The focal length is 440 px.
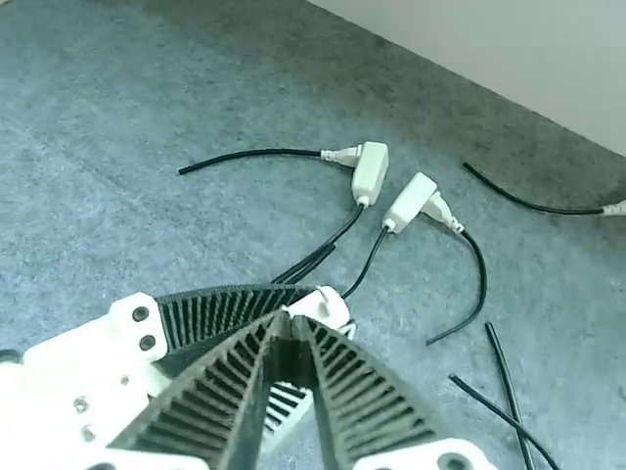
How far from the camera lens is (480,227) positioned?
380 mm

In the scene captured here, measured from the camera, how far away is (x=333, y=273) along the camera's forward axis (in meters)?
0.36

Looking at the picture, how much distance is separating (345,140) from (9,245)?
0.29 metres

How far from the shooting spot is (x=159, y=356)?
0.15 meters

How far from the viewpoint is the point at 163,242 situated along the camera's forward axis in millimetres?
363

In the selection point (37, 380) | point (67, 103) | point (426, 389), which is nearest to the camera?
point (37, 380)

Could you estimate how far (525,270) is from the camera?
366mm

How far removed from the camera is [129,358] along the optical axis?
0.480 ft

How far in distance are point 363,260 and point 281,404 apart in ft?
0.73

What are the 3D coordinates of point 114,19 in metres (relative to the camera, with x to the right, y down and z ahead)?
(-0.218, -0.224, 0.459)

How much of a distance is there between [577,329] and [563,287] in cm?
3.4

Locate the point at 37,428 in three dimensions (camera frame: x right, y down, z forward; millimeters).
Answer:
(-82, 55, 126)

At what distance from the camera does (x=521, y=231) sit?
1.246 feet

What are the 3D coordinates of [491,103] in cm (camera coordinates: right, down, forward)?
(16.2, -12.9, 43.3)

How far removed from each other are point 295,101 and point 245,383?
1.211ft

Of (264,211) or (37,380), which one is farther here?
(264,211)

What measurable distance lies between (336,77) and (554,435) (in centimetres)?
35.9

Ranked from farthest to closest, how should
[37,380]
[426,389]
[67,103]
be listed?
[67,103] > [426,389] > [37,380]

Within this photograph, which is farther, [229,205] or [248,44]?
[248,44]

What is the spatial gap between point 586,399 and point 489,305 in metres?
0.10

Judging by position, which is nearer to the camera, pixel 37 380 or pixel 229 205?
pixel 37 380

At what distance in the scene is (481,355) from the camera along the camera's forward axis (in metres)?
0.34

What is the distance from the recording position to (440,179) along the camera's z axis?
398mm
